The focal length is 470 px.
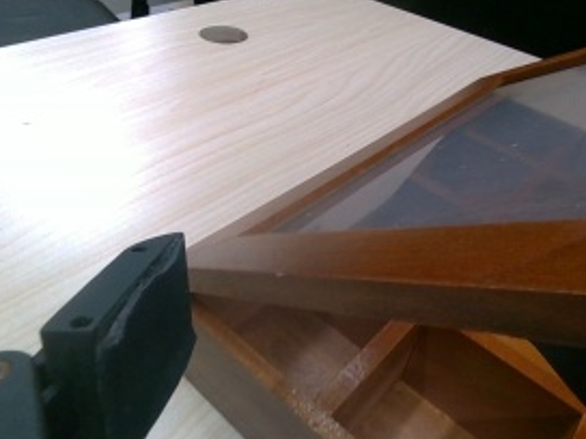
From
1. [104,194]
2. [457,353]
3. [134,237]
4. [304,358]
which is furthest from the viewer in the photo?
[104,194]

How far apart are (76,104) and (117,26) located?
0.160 m

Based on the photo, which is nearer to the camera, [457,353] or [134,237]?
[457,353]

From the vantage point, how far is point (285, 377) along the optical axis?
5.57 inches

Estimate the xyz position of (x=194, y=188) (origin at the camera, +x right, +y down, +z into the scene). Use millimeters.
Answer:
(-60, -19, 289)

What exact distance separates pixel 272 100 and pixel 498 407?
28.6 centimetres

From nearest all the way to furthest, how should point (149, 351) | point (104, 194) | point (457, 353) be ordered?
point (149, 351) → point (457, 353) → point (104, 194)

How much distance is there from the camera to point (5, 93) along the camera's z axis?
356 millimetres

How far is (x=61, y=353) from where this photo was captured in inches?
2.57

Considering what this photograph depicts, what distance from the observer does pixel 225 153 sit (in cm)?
32.0

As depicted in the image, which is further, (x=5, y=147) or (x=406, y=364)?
(x=5, y=147)

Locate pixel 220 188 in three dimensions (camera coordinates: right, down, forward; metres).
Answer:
(-0.044, -0.019, 0.291)

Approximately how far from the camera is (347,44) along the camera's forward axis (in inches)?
19.19

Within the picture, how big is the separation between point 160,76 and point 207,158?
0.417 feet

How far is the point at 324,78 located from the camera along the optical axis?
42.1cm

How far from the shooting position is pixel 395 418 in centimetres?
18.7

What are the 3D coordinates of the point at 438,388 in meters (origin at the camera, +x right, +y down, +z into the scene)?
(0.061, 0.070, 0.190)

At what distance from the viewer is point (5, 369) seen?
6.5 cm

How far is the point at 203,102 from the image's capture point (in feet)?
1.217

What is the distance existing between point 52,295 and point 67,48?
288mm

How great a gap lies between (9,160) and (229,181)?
137 millimetres

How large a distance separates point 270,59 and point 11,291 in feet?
1.013

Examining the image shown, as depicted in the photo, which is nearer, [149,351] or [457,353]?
[149,351]
